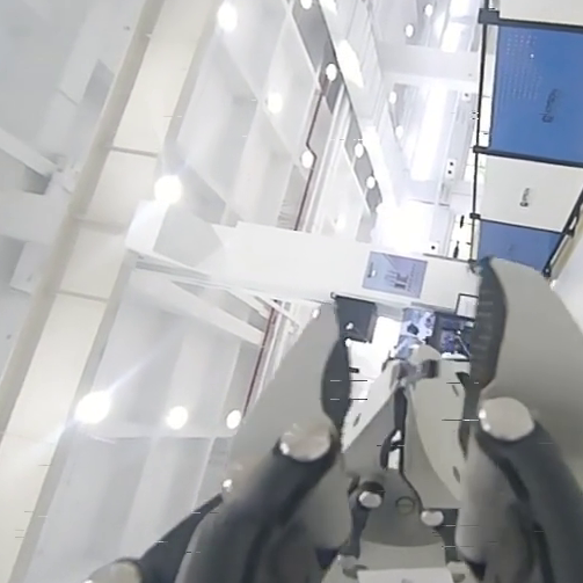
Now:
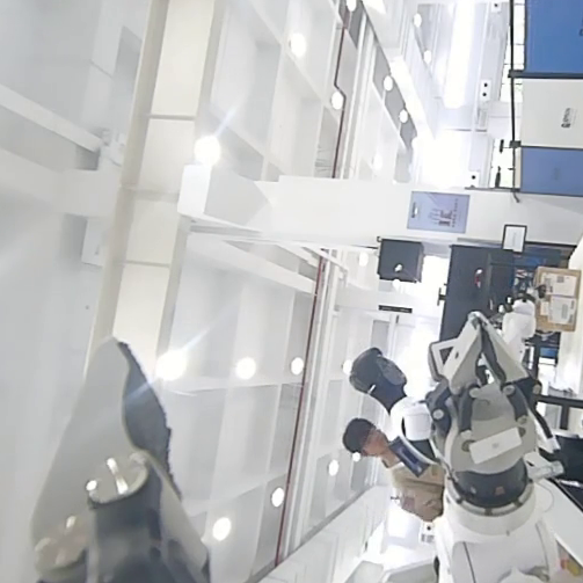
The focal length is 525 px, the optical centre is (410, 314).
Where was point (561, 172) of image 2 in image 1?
[516, 248]
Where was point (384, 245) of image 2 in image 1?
[337, 302]
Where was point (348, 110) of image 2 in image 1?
[317, 170]
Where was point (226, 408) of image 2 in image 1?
[149, 459]
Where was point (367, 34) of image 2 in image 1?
[344, 103]
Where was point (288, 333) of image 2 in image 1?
[228, 384]
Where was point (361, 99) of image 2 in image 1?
[330, 160]
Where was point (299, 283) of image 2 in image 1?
[247, 333]
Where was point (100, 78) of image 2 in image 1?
[65, 106]
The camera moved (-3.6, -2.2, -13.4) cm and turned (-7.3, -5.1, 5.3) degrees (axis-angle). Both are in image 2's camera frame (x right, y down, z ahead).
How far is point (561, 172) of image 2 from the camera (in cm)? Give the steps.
Same point in image 1: (516, 248)
Lens distortion: small
Corrected for the turn = (516, 248) rotated by (7.3, 5.1, -5.3) degrees = (559, 164)
Parallax in y = 164 - 172 = -8 px, too small to triangulate
Estimated depth ~ 508.0 cm
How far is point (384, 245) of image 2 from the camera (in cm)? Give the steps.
Same point in image 1: (337, 302)
Lens distortion: small
Corrected for the turn = (337, 302) rotated by (7.3, 5.1, -5.3) degrees = (380, 240)
Parallax in y = 240 - 245 = -5 px, too small to triangulate
Estimated depth ~ 585.5 cm
